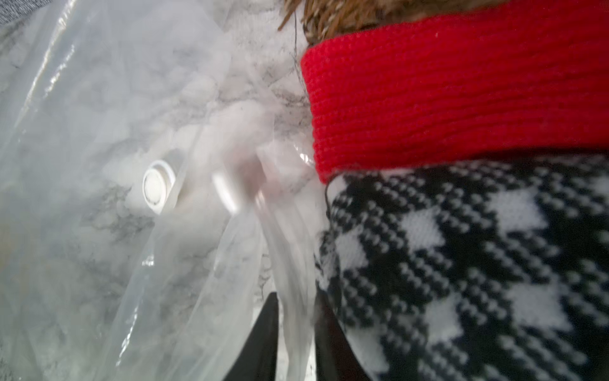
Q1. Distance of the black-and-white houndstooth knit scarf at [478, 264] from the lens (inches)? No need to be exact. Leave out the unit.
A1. 4

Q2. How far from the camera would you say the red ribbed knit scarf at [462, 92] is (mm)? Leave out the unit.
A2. 130

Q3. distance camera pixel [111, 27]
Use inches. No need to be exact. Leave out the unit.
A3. 11

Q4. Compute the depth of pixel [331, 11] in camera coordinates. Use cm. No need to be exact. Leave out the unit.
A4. 17

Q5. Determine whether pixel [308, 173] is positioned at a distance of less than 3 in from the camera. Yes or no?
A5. No

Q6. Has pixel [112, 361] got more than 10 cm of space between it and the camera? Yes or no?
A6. Yes

